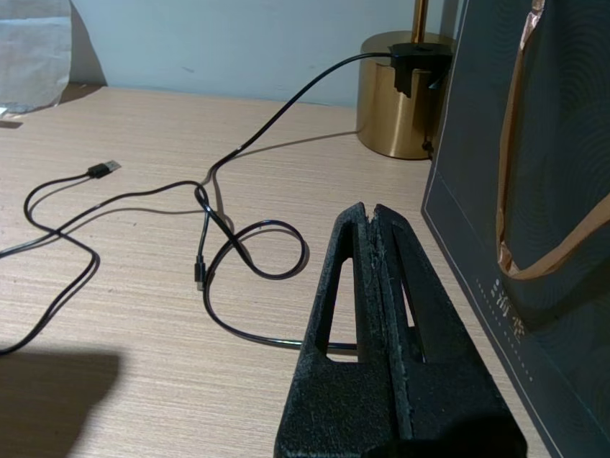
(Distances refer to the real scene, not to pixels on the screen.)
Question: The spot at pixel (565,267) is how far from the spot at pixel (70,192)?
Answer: 46.0cm

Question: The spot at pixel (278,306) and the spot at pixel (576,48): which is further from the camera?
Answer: the spot at pixel (278,306)

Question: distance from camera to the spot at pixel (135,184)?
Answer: 50.1cm

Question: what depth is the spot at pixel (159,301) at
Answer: 38.5cm

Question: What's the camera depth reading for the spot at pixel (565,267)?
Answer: 25.4cm

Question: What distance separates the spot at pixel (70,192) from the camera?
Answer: 49.2cm

